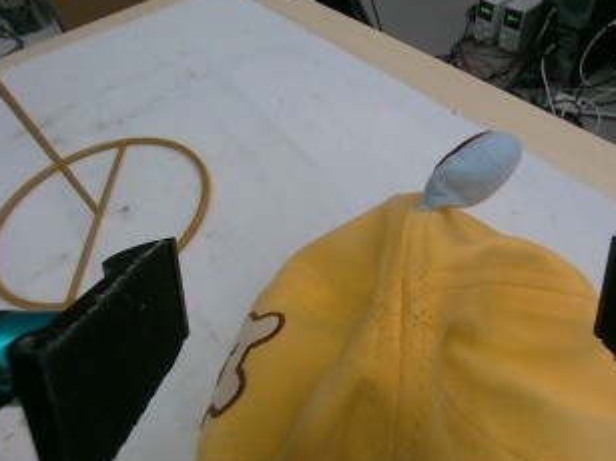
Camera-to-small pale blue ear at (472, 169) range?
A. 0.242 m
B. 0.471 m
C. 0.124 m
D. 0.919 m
C.
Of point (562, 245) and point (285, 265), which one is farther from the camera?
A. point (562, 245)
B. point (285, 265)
A.
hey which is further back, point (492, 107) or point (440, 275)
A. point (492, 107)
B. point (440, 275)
A.
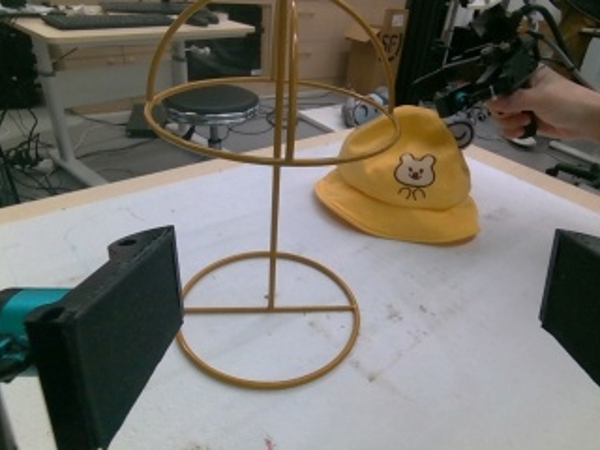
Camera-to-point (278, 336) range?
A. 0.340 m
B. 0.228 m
A.
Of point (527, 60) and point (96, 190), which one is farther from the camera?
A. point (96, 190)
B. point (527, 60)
A.
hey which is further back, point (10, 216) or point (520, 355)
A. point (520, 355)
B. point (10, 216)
B.
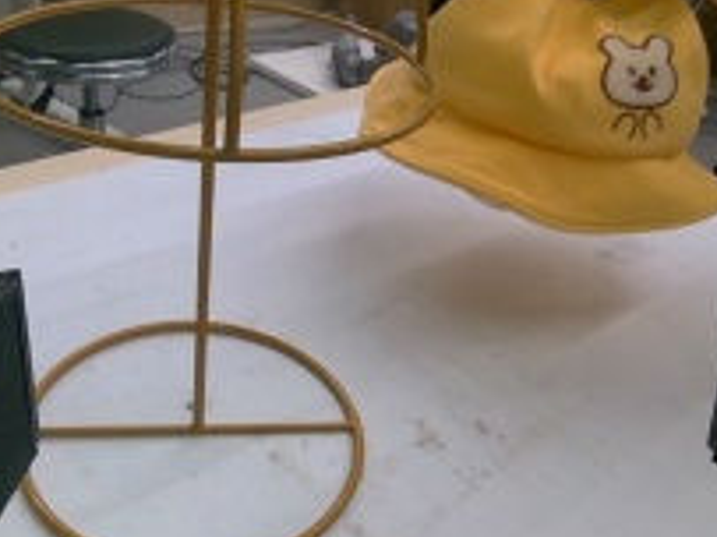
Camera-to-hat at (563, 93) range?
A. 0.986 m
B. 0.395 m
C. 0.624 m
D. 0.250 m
B.
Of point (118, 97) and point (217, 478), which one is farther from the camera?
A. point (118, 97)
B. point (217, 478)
A.
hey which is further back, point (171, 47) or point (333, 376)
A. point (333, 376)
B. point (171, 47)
B.
